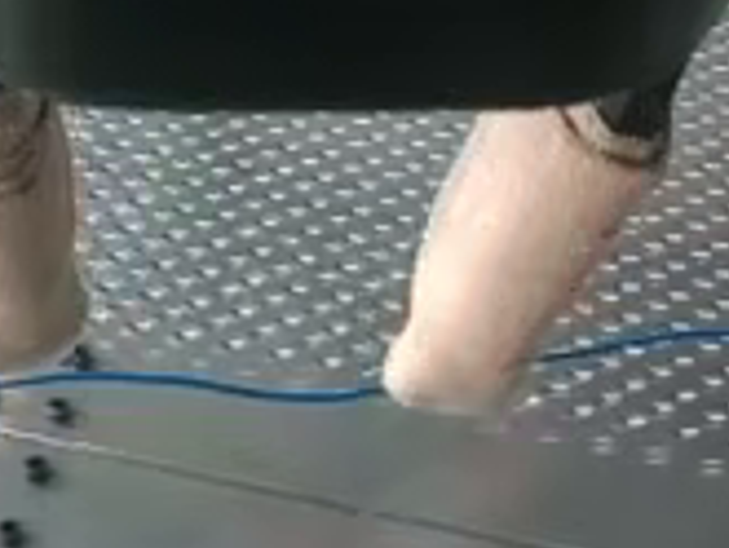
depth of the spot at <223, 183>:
63.1 centimeters
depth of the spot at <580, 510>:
51.4 centimeters
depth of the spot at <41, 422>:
50.8 centimeters
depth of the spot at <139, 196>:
61.7 centimeters
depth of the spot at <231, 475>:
50.3 centimeters
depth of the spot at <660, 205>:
65.8 centimeters
